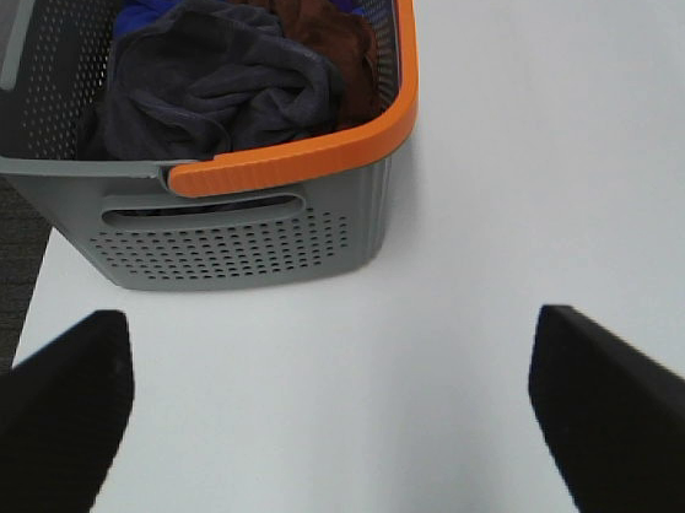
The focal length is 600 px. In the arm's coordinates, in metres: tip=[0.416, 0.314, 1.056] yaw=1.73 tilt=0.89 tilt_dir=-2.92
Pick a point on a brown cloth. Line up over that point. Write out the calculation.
Brown cloth: pixel (307, 17)
Where the gripper would land: (356, 484)
Gap right in the picture ≈ -0.034 m
Gap up in the picture ≈ 0.354 m
Picture right, in the arm's axes = (cos(yaw), sin(yaw)) = (cos(1.73), sin(1.73)) = (-0.159, 0.987)
Picture up, in the arm's axes = (-sin(yaw), cos(yaw)) = (-0.987, -0.159)
Move = gap right * picture right + gap up * picture up = -0.034 * (-0.159, 0.987) + 0.354 * (-0.987, -0.159) = (-0.344, -0.090) m
New position = tip + move = (0.416, 0.314) + (-0.344, -0.090) = (0.072, 0.224) m
Distance to move = sqrt((-0.344)^2 + (-0.090)^2) = 0.356 m
Already lined up (within 0.02 m)? 0.356 >= 0.02, so no
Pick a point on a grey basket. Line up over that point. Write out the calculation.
Grey basket: pixel (247, 249)
Where the gripper would land: (356, 484)
Gap right in the picture ≈ -0.068 m
Gap up in the picture ≈ 0.133 m
Picture right, in the arm's axes = (cos(yaw), sin(yaw)) = (cos(1.73), sin(1.73)) = (-0.159, 0.987)
Picture up, in the arm's axes = (-sin(yaw), cos(yaw)) = (-0.987, -0.159)
Move = gap right * picture right + gap up * picture up = -0.068 * (-0.159, 0.987) + 0.133 * (-0.987, -0.159) = (-0.120, -0.088) m
New position = tip + move = (0.416, 0.314) + (-0.120, -0.088) = (0.296, 0.226) m
Distance to move = sqrt((-0.120)^2 + (-0.088)^2) = 0.149 m
Already lined up (within 0.02 m)? 0.149 >= 0.02, so no
